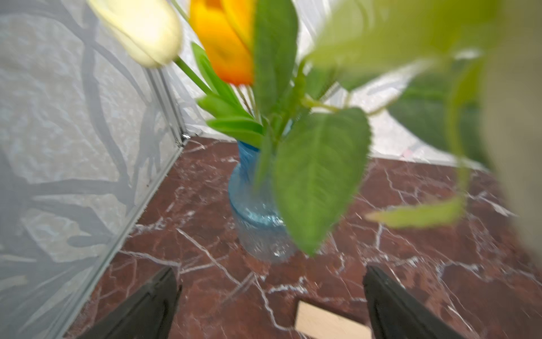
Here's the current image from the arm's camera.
I need the offset from my fingertips to the wood block near x=329, y=323 along my own left/right, up/down and forward/back axes.
Right: 7.5 cm; down: 18.5 cm; forward: 6.9 cm
